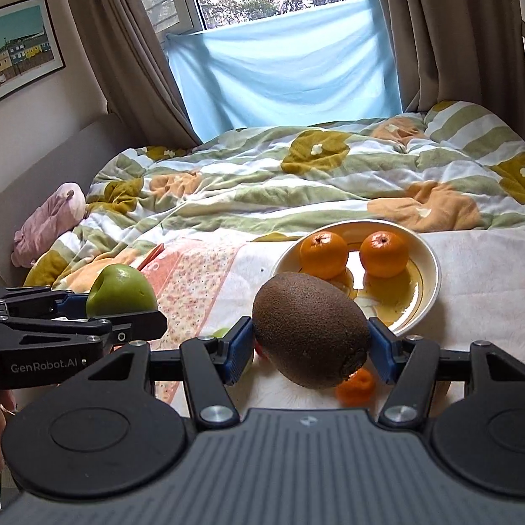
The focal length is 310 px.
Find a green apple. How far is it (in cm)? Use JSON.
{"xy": [122, 289], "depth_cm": 16.9}
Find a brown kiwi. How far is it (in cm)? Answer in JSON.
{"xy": [311, 331], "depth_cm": 11.7}
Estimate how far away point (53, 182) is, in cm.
106.0
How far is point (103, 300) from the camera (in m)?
0.162
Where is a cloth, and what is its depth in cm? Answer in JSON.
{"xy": [458, 44], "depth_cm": 94.1}
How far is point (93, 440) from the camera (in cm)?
4.0
